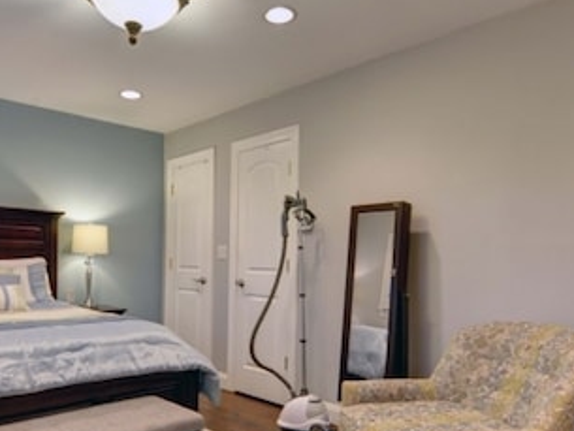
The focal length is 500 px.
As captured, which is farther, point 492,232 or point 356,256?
point 356,256

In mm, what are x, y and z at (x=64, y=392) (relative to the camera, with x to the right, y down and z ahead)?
(-1001, 800, 2134)

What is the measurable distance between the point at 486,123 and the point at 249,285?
219 centimetres

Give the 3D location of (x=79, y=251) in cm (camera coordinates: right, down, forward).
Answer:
(-182, 33, 426)

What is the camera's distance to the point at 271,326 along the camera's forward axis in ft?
12.7

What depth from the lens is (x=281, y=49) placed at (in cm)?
321

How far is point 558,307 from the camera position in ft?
8.02

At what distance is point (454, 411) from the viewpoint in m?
2.23

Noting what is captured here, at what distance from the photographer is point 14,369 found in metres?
1.96

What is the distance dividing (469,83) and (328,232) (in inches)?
51.3

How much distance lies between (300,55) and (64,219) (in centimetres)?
261

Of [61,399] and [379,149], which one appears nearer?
[61,399]

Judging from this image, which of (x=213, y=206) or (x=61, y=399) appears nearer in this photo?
(x=61, y=399)

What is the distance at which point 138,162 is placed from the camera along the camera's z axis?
4.94 m

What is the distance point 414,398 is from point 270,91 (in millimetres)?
2547

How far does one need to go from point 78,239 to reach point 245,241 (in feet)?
4.83

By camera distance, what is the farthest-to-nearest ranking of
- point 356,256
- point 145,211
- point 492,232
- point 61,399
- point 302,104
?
1. point 145,211
2. point 302,104
3. point 356,256
4. point 492,232
5. point 61,399

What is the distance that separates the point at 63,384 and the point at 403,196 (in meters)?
2.17

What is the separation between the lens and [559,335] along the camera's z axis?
85.4 inches

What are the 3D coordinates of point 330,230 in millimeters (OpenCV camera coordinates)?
(300, 123, 3549)

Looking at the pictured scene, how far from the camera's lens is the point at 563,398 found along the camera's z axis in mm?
1849

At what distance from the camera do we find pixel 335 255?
3495 mm

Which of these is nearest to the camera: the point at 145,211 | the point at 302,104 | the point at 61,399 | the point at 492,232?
the point at 61,399
